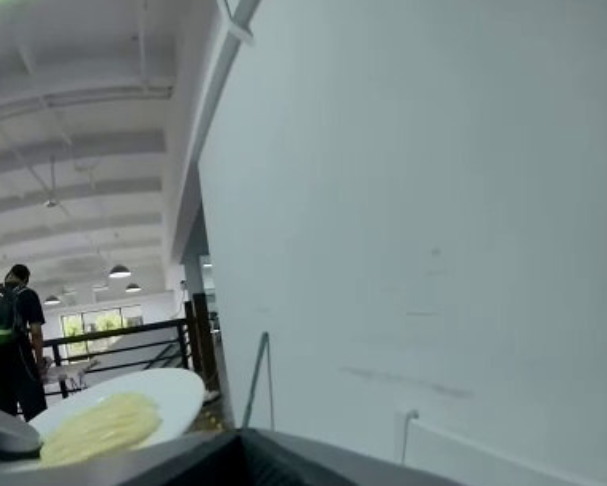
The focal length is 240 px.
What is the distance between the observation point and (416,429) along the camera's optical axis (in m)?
0.31

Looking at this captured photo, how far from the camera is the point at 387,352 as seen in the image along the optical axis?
40.0cm

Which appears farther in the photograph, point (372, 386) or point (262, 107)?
point (262, 107)

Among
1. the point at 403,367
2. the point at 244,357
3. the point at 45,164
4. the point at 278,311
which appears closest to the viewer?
the point at 403,367

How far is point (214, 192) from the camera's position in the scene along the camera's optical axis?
1.30 meters

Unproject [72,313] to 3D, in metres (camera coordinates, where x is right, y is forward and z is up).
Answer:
(-4.607, 3.321, -1.162)

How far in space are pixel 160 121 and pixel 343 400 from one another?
3.44m

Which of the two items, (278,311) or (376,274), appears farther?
(278,311)

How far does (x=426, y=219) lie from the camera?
0.36 metres

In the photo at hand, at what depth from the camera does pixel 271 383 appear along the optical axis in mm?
769

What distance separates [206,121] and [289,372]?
4.428ft

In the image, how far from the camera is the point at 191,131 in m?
1.46

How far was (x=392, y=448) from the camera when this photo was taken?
1.136 feet

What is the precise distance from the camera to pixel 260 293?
33.01 inches

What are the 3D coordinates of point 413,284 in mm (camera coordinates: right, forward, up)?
(173, 375, -58)

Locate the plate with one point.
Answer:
(182, 395)

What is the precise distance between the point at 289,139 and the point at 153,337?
2.35m

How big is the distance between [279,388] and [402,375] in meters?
0.51
